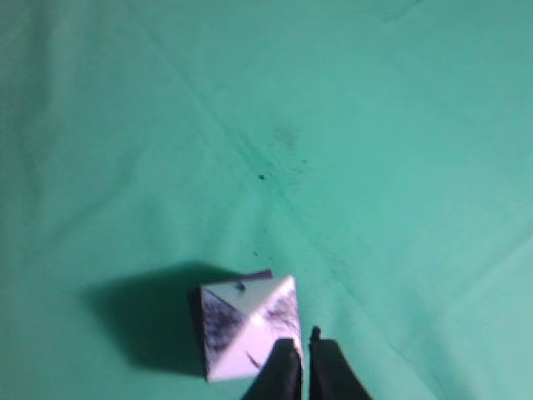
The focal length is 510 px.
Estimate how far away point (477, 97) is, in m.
0.474
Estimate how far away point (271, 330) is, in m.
0.328
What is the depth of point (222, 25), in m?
0.467
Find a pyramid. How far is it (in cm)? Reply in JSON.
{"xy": [243, 323], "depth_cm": 32.7}
